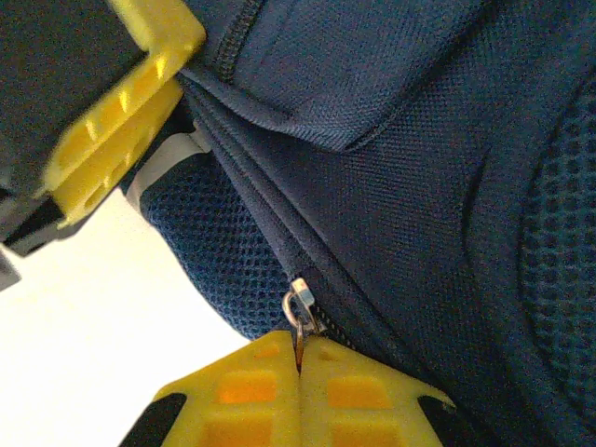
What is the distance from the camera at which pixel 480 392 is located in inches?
2.87

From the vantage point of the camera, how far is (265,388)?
70mm

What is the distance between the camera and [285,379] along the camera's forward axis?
0.227 ft

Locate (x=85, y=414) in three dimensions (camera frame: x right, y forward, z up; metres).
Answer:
(-0.127, 0.218, -0.115)

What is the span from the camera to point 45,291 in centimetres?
21.9

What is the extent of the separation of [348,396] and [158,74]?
7.7 cm

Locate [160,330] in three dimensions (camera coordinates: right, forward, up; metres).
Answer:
(-0.072, 0.192, -0.056)

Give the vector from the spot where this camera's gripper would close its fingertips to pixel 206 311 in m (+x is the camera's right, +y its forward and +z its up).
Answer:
(-0.046, 0.088, -0.010)

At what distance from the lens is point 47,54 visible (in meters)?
0.063

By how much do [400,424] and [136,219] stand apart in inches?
6.68

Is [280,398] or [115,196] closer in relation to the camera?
[280,398]

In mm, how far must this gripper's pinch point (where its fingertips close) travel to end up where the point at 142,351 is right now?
139

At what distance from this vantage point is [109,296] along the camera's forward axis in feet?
0.663

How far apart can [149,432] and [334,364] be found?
0.121ft

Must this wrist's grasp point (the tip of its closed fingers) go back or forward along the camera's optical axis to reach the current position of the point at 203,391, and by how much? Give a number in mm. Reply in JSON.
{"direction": "back", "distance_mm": 29}

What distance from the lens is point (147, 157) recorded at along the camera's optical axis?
0.396 ft

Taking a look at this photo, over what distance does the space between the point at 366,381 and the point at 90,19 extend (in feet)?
0.285

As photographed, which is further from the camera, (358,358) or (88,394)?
(88,394)

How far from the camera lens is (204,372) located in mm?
72

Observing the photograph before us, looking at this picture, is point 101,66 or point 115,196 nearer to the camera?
point 101,66

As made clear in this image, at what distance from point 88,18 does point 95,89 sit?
0.016 metres

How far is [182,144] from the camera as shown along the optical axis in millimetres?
121

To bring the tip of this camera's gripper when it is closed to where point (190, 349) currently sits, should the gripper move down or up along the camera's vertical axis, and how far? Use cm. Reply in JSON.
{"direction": "down", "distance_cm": 3.1}

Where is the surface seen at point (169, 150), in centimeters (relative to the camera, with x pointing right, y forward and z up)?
(-4.2, 12.0, 2.4)

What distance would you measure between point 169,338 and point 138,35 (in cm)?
15.8
